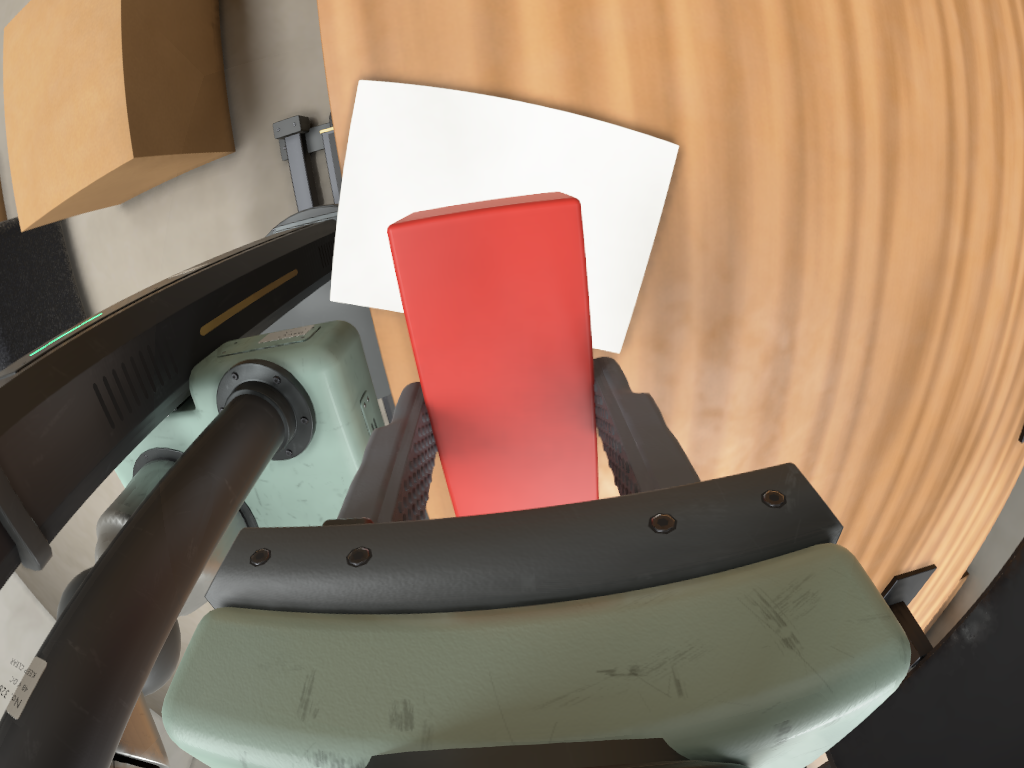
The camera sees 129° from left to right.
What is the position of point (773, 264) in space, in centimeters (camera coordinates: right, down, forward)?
(20.8, -9.5, 31.3)

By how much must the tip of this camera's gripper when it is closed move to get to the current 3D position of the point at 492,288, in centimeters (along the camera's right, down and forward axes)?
(-0.5, -3.1, -3.6)

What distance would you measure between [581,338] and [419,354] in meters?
0.049

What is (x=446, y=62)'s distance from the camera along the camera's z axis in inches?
9.72

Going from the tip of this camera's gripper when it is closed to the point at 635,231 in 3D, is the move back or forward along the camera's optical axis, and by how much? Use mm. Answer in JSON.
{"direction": "forward", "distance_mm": 131}

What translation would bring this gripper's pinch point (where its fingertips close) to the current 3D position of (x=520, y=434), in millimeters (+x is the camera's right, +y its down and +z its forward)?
(3, 13, -14)

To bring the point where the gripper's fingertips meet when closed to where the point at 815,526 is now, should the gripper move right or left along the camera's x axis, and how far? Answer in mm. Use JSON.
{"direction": "right", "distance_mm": 49}

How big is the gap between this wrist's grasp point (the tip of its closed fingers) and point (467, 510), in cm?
4.7

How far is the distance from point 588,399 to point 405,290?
0.217 ft

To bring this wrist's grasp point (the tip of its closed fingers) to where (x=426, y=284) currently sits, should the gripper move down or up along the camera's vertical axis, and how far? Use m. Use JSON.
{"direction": "up", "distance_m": 0.032}

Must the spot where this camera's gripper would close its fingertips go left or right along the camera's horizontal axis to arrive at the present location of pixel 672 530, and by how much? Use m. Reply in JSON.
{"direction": "right", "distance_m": 0.025}

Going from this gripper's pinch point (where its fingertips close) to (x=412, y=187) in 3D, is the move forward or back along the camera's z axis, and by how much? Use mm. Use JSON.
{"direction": "forward", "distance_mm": 115}

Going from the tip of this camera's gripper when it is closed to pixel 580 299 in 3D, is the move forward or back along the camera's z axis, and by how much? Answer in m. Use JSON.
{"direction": "back", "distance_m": 0.034}

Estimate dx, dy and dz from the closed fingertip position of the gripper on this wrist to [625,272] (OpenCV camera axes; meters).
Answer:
(0.080, -0.082, 0.145)

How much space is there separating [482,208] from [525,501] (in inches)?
4.04

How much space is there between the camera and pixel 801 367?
35.5cm

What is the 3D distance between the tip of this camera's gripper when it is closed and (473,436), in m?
0.023

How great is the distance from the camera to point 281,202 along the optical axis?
0.948 metres

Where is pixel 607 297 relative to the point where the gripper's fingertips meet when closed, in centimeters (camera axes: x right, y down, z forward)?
(6.8, -6.5, 15.3)

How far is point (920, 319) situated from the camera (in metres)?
0.333
